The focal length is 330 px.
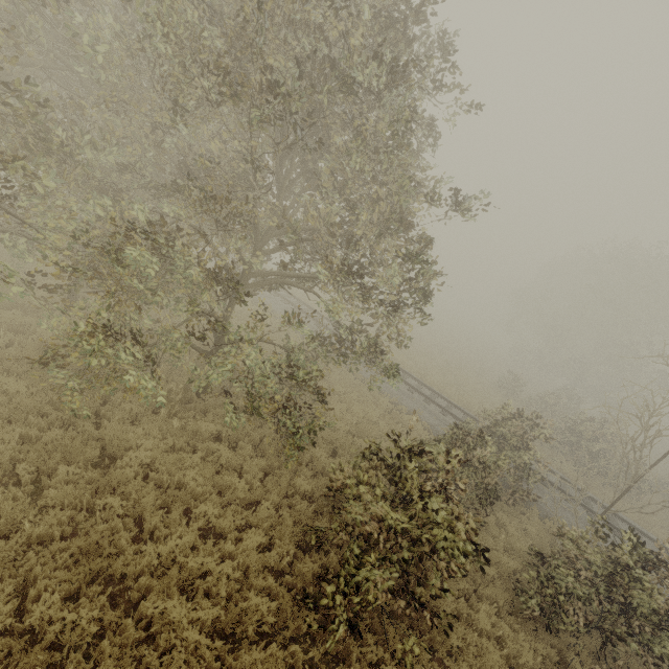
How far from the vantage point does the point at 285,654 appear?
568cm

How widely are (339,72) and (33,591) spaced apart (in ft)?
29.9

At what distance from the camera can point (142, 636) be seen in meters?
5.15

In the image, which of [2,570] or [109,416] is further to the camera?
[109,416]

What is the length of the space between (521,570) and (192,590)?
924 centimetres

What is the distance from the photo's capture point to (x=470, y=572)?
916 cm

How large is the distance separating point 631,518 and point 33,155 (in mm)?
26912

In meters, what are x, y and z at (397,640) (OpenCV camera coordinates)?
(1.18, 5.70, 6.23)

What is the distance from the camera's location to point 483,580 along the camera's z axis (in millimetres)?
9164

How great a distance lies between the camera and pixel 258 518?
758cm

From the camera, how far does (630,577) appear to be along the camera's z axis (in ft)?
25.4

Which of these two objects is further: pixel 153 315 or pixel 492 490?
pixel 153 315

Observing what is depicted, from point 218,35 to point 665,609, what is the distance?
14445 millimetres

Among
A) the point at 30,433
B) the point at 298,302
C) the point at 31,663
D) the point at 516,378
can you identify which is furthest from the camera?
the point at 516,378

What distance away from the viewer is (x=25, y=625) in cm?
453

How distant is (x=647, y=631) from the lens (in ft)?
22.7

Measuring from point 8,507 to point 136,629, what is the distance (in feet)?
10.8

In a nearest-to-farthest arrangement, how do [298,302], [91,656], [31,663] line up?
[31,663]
[91,656]
[298,302]

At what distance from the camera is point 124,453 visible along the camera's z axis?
772 cm

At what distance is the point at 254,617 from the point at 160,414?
17.5 feet

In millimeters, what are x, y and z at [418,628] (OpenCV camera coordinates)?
(1816, 6350, 7219)

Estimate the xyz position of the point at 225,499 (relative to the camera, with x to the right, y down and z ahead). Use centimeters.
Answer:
(-259, 391, 795)

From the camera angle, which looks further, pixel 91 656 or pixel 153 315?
pixel 153 315
